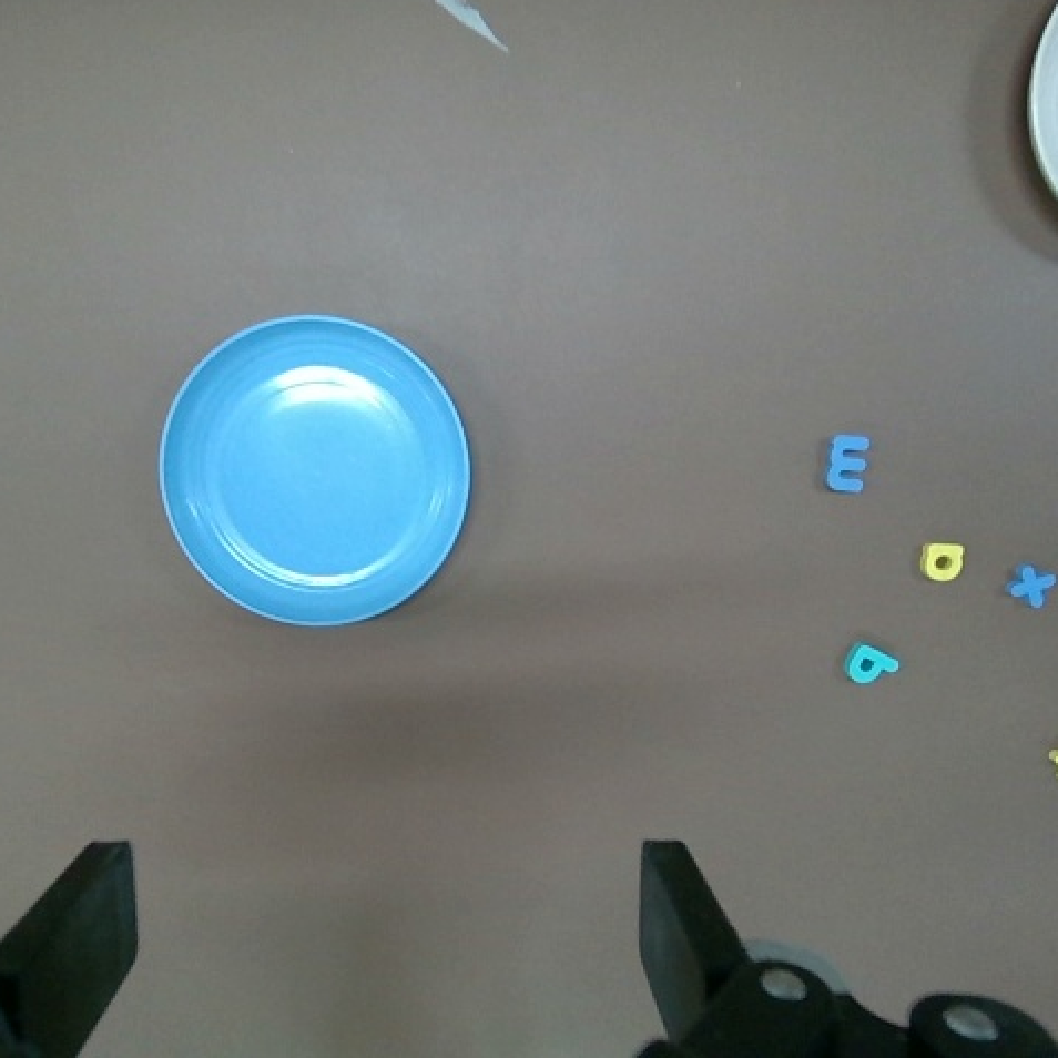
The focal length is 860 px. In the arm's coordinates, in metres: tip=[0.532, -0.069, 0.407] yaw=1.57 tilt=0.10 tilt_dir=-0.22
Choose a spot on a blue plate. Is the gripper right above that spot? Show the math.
Blue plate: at (316, 464)
Going straight down, the gripper lands at: (441, 515)
Offset right in the image ≈ -0.082 m
Offset up in the image ≈ 0.033 m
Image right, in the arm's axes = (cos(yaw), sin(yaw)) = (cos(1.57), sin(1.57)) = (0.001, 1.000)
Image up, in the arm's axes = (-sin(yaw), cos(yaw)) = (-1.000, 0.001)
Move = offset right × image right + offset up × image up = -0.082 × (0.001, 1.000) + 0.033 × (-1.000, 0.001) = (-0.033, -0.082) m
New position = tip + move = (0.532, -0.069) + (-0.033, -0.082) = (0.499, -0.151) m
Length of the move = √((-0.033)² + (-0.082)²) = 0.088 m
Lined up (within 0.02 m)? 0.088 ≥ 0.02, so no
